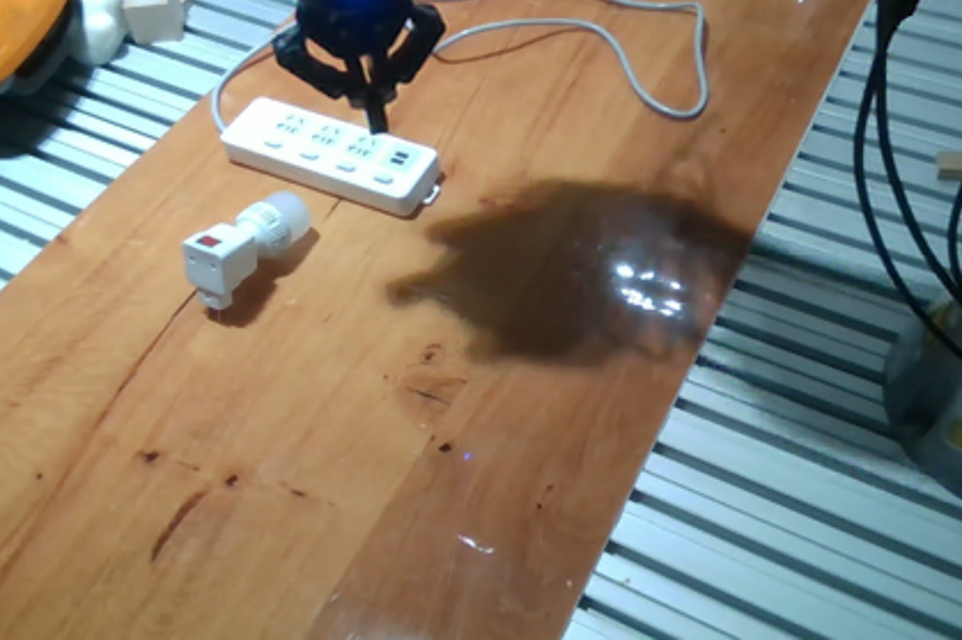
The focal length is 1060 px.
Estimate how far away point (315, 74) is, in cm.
77.5
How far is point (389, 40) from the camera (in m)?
0.777
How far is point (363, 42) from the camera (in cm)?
77.2
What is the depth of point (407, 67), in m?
0.797
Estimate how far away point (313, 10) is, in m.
0.728
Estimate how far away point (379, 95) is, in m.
0.810
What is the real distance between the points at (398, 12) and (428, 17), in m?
0.027
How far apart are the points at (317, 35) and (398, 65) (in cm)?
7.2
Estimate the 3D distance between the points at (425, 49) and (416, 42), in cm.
0.8
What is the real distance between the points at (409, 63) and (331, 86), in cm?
6.0
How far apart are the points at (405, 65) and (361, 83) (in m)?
0.035
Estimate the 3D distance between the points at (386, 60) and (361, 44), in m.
0.022
